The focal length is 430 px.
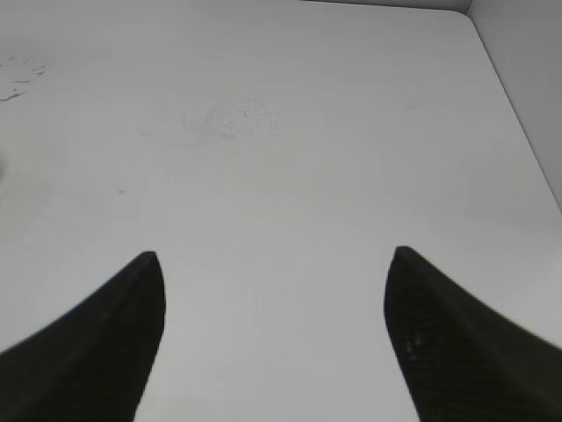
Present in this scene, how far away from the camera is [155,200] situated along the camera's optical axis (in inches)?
15.51

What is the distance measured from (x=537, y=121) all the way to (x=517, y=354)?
46.7 centimetres

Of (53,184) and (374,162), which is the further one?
(374,162)

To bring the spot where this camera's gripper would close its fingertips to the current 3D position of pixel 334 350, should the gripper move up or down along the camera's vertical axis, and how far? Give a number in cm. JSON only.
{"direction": "down", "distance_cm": 9.0}

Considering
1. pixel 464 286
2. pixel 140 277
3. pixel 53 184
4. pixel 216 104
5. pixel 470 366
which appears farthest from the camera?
pixel 216 104

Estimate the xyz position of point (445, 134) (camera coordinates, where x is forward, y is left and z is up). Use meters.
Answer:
(0.470, -0.176, 0.065)

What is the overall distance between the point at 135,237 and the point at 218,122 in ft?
0.511

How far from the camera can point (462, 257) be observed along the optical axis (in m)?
0.378

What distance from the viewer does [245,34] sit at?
1.840 feet

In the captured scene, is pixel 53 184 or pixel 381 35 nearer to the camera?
pixel 53 184

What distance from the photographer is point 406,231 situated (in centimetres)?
39.0

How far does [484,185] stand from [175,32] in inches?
16.07

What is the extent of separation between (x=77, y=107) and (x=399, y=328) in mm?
444

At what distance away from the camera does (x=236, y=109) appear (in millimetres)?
474

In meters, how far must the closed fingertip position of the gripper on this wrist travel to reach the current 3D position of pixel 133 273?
0.040

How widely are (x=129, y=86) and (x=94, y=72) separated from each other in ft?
0.159

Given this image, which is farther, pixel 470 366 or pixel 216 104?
pixel 216 104

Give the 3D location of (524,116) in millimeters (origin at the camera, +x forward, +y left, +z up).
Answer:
(486, -270, 88)

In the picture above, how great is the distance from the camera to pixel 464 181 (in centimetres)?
43.1

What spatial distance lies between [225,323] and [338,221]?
0.443 ft

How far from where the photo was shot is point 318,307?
34.2 cm

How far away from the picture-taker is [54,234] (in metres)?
0.367

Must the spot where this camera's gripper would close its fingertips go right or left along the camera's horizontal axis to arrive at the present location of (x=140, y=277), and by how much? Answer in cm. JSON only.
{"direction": "left", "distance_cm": 3.2}

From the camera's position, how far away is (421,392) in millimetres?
101

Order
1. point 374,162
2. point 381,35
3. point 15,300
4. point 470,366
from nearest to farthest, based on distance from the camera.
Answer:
point 470,366, point 15,300, point 374,162, point 381,35

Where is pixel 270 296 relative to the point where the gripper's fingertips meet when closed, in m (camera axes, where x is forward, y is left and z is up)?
(0.224, 0.008, -0.056)

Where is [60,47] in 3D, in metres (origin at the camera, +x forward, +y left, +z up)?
(0.518, 0.265, 0.175)
